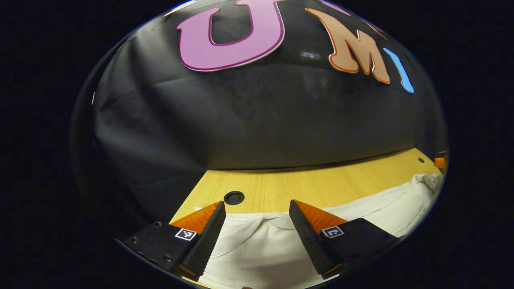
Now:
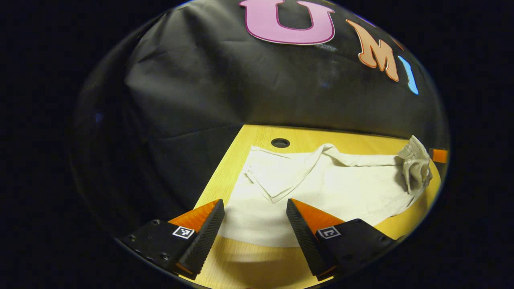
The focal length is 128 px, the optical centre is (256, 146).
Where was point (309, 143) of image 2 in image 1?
[268, 194]
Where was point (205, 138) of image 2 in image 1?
[171, 186]
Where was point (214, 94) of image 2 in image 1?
[166, 143]
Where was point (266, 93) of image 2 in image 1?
[214, 138]
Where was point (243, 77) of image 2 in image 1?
[187, 123]
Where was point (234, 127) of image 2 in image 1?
[196, 173]
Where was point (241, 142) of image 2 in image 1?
[196, 194]
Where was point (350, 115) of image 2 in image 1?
[329, 146]
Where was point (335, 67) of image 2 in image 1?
[296, 84]
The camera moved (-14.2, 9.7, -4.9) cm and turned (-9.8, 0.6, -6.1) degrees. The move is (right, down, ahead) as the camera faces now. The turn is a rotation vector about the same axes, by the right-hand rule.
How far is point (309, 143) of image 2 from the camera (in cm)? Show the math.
Match in image 1: (268, 194)
Lens distortion: too large to triangulate
Depth by eye ≈ 36.6 cm
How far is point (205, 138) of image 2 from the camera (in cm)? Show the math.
Match in image 1: (171, 186)
Lens distortion: too large to triangulate
Depth by eye ≈ 43.6 cm
